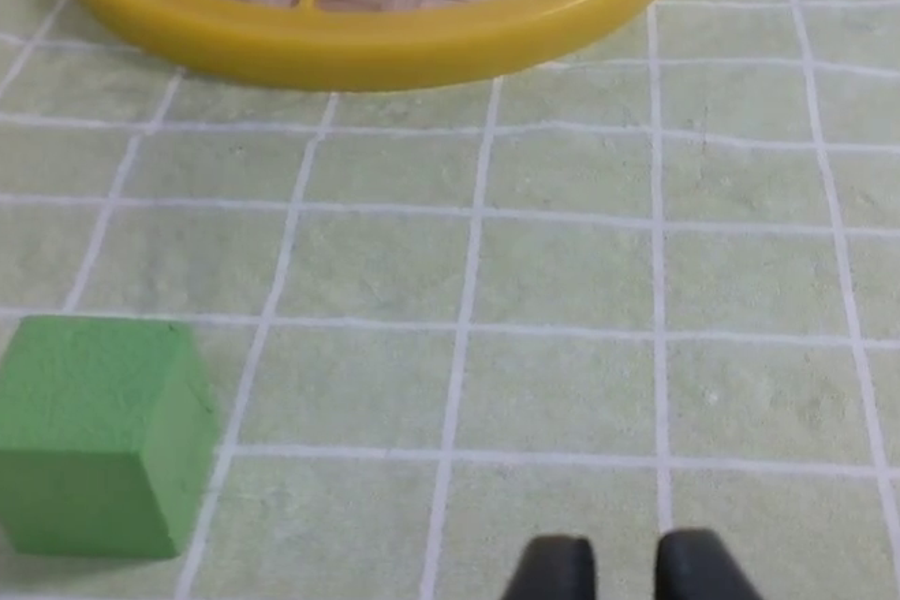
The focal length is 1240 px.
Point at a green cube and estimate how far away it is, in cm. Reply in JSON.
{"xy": [92, 428], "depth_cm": 23.4}
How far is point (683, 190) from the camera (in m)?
0.345
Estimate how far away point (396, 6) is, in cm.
37.6
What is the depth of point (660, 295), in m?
0.315
